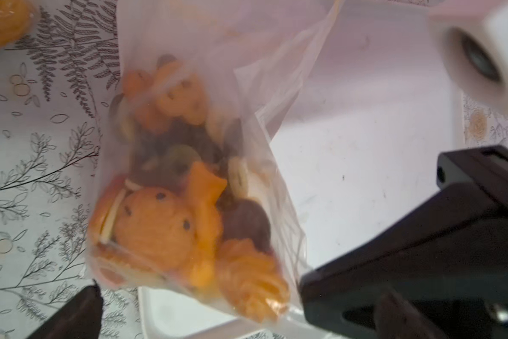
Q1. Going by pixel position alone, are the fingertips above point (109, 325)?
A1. yes

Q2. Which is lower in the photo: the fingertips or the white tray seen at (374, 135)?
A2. the fingertips

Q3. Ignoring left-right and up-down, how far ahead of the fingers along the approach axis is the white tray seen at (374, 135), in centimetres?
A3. ~20.3 cm

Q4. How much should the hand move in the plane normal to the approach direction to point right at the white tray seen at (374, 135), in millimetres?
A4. right: 139 mm, down: 48 mm

